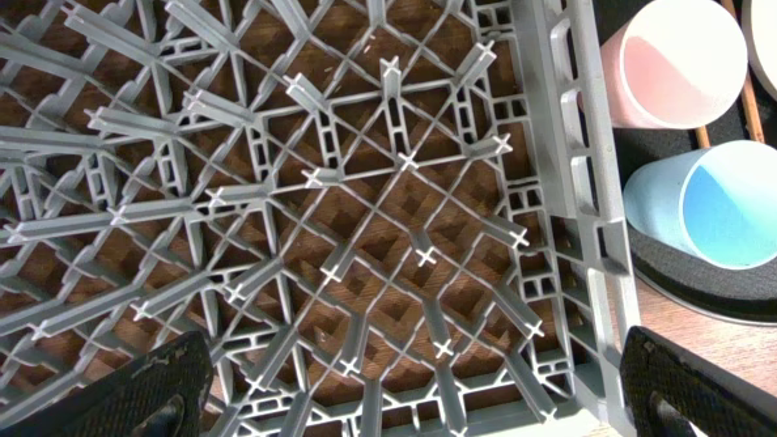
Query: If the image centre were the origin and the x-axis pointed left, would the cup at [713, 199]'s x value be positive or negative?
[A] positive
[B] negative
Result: B
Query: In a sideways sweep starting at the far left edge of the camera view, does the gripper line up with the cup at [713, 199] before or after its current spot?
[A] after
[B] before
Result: A
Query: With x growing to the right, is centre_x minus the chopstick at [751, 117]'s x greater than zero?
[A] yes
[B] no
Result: B
